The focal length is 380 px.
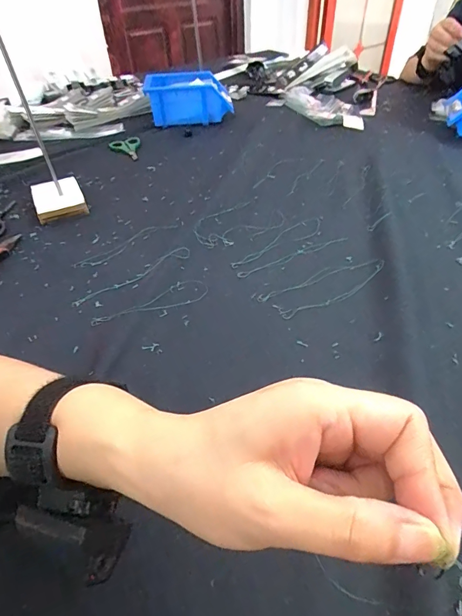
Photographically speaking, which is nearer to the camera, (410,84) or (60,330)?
(60,330)

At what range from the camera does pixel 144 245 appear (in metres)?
0.51

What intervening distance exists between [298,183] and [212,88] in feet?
1.15

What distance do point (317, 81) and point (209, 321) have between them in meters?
0.84

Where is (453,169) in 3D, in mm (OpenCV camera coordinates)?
(367, -228, 632)

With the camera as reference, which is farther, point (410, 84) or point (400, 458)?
point (410, 84)

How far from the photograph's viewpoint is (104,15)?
1.69m

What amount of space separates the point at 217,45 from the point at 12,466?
8.349 ft

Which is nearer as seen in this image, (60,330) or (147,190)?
(60,330)

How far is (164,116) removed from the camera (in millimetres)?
799

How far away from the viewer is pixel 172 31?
6.707 ft

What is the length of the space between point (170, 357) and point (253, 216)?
26.9 centimetres

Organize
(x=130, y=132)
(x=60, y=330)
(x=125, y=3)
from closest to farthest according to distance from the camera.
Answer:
(x=60, y=330)
(x=130, y=132)
(x=125, y=3)

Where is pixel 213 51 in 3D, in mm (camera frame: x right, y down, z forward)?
(-99, -1453, 2172)

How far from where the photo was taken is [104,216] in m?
0.57

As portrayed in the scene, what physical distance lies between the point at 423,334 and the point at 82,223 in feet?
1.52

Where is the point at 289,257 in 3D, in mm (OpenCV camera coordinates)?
(74, -64, 485)

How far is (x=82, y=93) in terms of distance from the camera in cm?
91.4

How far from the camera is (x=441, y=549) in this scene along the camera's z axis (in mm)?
128

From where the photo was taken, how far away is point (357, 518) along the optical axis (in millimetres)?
129

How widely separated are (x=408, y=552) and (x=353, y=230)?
44.2 cm

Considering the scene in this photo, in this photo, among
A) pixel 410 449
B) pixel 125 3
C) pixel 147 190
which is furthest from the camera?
pixel 125 3

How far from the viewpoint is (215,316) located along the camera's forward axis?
0.41 meters
